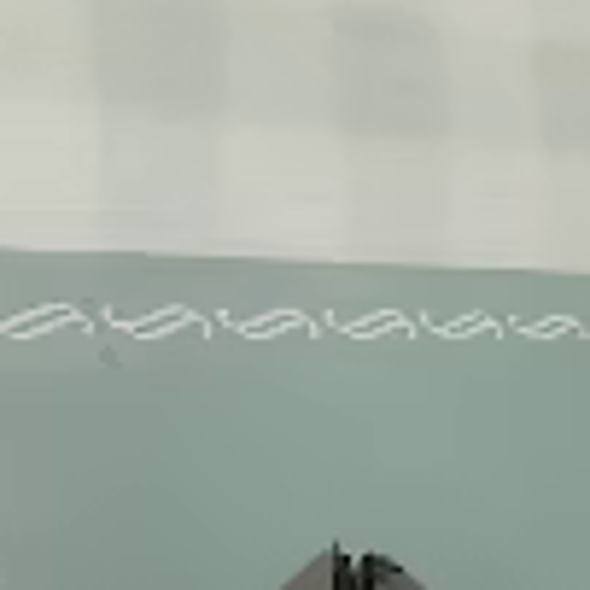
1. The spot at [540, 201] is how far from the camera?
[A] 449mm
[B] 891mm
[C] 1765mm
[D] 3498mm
[A] 449mm
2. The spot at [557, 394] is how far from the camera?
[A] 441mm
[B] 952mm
[A] 441mm
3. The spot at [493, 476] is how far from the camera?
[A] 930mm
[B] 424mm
[B] 424mm
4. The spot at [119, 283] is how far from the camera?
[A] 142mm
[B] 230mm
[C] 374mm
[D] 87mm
[C] 374mm
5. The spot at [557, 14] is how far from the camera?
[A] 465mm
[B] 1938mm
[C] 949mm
[A] 465mm
